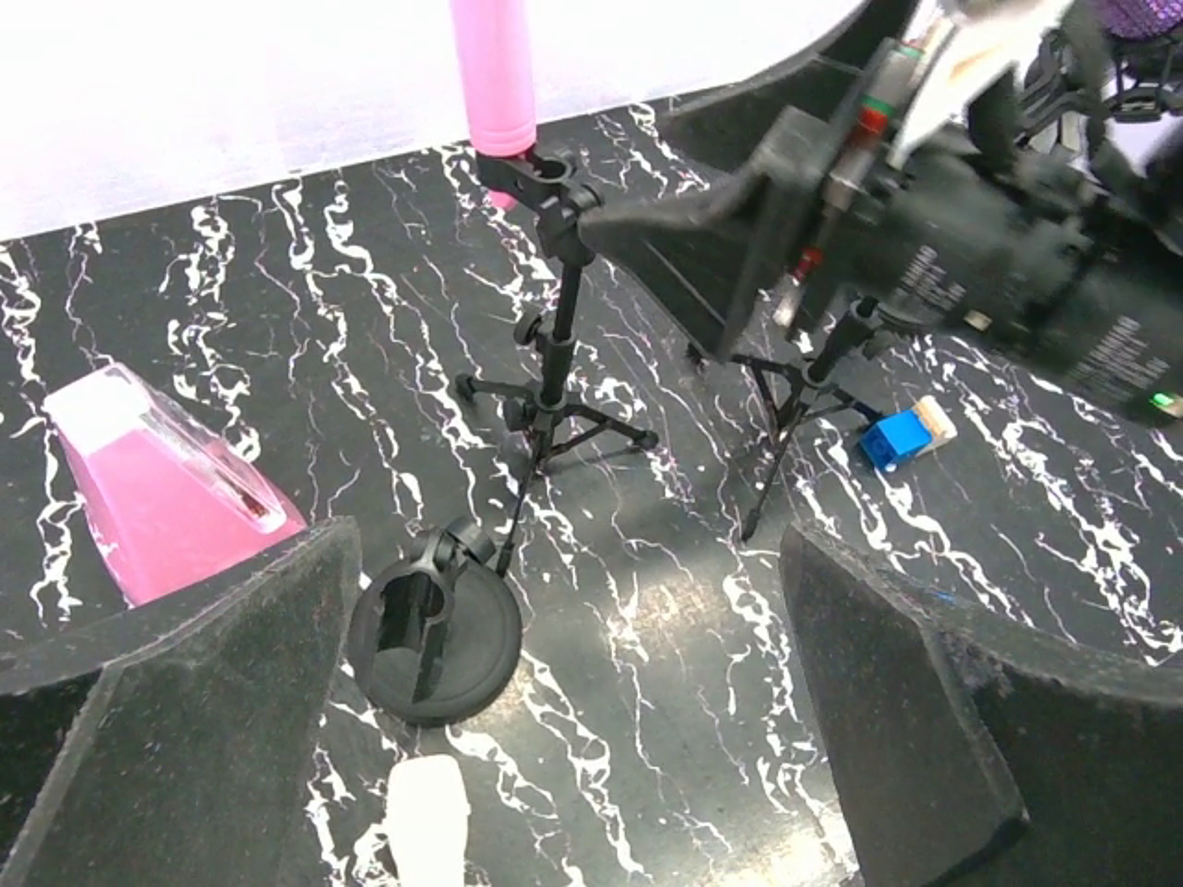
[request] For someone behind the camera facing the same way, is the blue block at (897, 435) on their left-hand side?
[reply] No.
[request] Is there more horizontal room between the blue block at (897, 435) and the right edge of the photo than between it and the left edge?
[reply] No.
